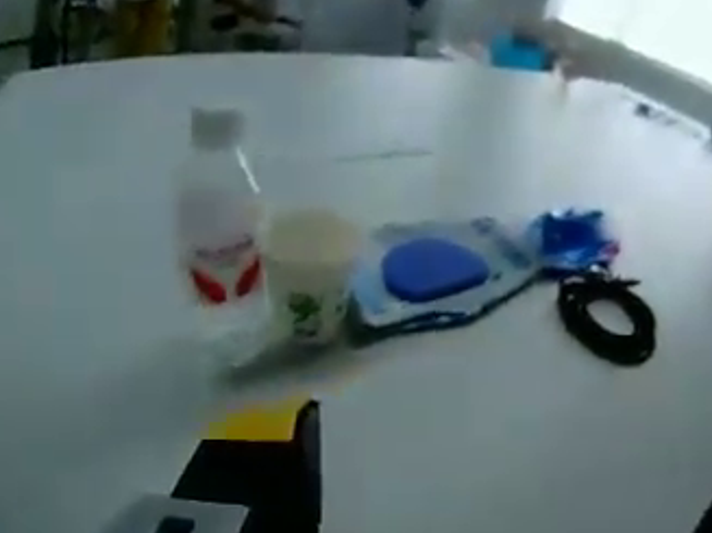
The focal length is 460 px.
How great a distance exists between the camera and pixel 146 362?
31.4 centimetres

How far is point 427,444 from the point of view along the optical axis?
0.947 feet

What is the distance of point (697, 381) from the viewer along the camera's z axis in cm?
33.3

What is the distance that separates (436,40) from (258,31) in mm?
1126

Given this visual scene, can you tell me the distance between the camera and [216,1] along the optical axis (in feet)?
8.28

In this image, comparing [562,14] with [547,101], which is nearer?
[547,101]

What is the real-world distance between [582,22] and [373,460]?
2.91 metres

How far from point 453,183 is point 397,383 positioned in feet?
1.17

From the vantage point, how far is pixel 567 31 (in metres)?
2.38

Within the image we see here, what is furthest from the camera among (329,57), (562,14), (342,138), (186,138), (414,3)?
(562,14)

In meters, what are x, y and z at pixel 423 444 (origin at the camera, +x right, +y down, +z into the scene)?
(0.038, 0.118, 0.289)

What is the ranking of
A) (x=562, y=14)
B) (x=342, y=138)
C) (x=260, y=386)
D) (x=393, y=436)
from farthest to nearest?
(x=562, y=14) → (x=342, y=138) → (x=260, y=386) → (x=393, y=436)

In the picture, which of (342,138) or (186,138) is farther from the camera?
(342,138)

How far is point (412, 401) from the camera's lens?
1.043 ft

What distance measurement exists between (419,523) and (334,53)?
1.72 m

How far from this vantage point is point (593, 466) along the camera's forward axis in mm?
271

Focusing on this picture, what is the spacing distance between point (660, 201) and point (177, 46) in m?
3.58

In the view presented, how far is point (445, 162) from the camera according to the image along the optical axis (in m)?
0.66

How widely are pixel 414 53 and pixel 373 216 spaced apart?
1599mm

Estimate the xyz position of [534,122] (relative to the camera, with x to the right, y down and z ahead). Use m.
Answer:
(0.381, -0.314, 0.915)

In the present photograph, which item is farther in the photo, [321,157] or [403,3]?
[403,3]

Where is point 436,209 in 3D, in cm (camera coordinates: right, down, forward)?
(9.7, -6.8, 54.6)

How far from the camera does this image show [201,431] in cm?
27.8
